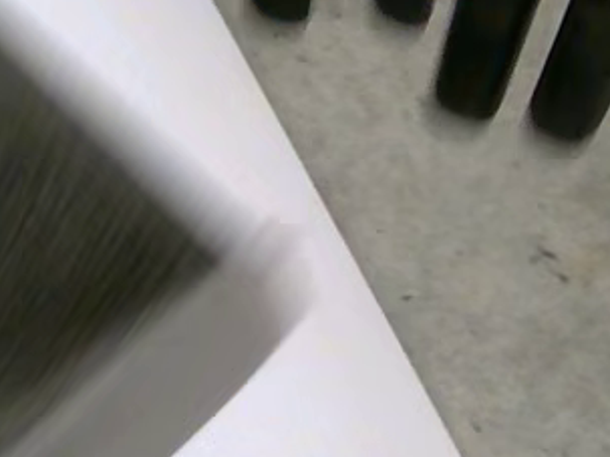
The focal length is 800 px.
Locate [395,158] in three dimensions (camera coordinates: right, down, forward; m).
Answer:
(0.057, -0.044, 0.507)

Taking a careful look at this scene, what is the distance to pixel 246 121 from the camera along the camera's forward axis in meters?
0.46

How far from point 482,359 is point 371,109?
6.87 inches

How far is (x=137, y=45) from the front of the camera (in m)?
0.37

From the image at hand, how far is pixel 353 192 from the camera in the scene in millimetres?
517

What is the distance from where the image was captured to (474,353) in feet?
1.68

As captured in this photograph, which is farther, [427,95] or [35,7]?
[427,95]

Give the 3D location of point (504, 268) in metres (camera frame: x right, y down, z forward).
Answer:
(0.124, 0.025, 0.501)

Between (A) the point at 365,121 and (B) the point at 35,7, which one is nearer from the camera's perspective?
(B) the point at 35,7

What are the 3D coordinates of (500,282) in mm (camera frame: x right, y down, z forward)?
(122, 34, 503)

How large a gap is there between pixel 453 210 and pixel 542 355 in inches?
4.20

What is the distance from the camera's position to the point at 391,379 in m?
0.46

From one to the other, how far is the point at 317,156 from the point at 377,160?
0.130ft

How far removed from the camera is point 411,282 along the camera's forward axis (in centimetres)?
51.6

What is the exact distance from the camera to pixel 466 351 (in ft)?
1.69

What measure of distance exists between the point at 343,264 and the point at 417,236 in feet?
0.18

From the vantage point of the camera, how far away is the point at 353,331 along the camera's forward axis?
44.6 centimetres

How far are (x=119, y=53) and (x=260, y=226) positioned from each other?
0.11 meters

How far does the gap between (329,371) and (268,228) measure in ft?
0.25

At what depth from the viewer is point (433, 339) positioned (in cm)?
51.8
